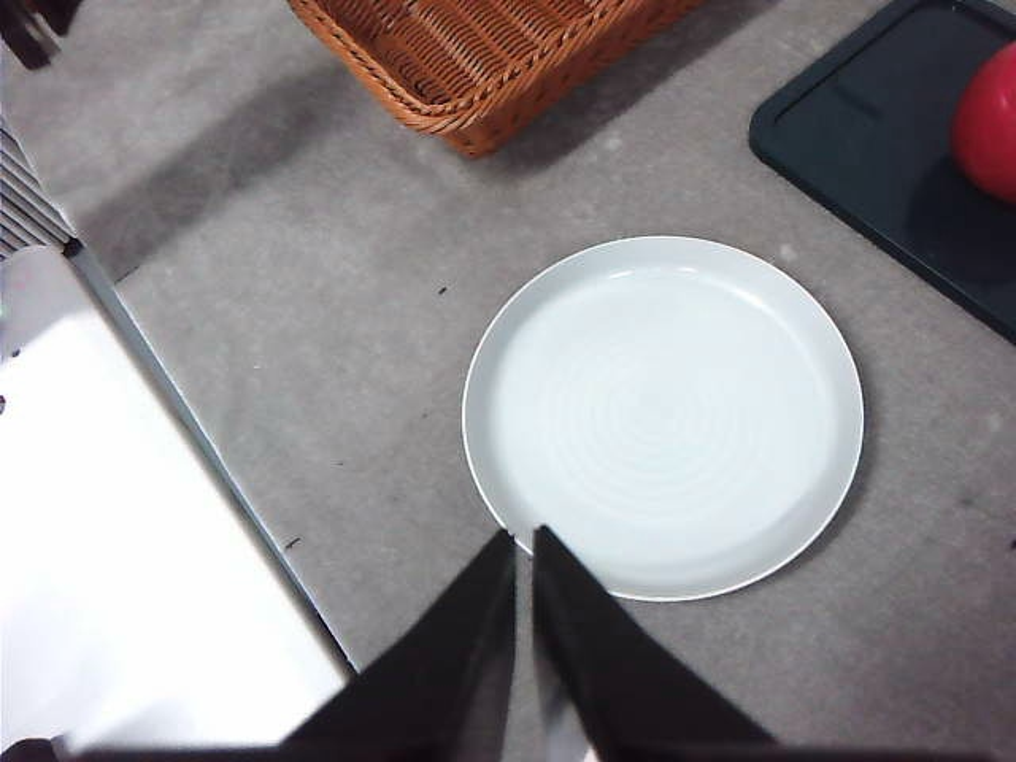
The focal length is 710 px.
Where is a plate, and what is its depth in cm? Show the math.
Pixel: (665, 415)
Opposite edges: (489, 324), (840, 506)
Size in the image = √((840 - 489)² + (506 - 324)²) = 395 px
True size ≈ 18.7 cm
Distance from the camera = focal length × true size / size in the image = 710 × 18.7 / 395 = 33.6 cm
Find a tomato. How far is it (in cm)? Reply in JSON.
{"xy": [991, 124], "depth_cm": 32.8}
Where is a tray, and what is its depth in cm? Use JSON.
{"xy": [891, 129], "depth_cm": 39.4}
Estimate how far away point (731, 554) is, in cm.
31.8
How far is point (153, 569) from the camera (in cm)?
37.2
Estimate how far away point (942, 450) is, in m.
0.33
